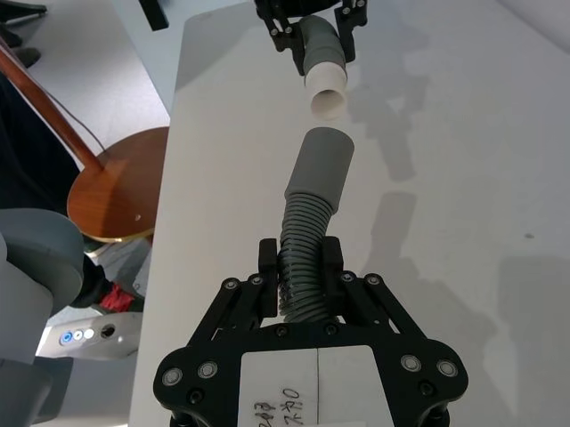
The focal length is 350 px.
Let me know the depth of the point at 206,350. Reply in plain English.
Depth: 11.4 cm.

Let me know the depth of the point at 204,203. Reply in plain English.
Depth: 39.4 cm.

Let me know the depth of the point at 158,17. Reply in plain English.
Depth: 82.4 cm.

Let me know the depth of the point at 116,31. Reply in plain English.
Depth: 299.1 cm.

Let me know the depth of the point at 321,157. Reply in plain English.
Depth: 18.1 cm.

Let me know the depth of the point at 122,221. Reply in plain English.
Depth: 90.4 cm.

Estimate the distance between the camera and the point at 502,309. Reply in plain English.
Its depth is about 25.9 cm.

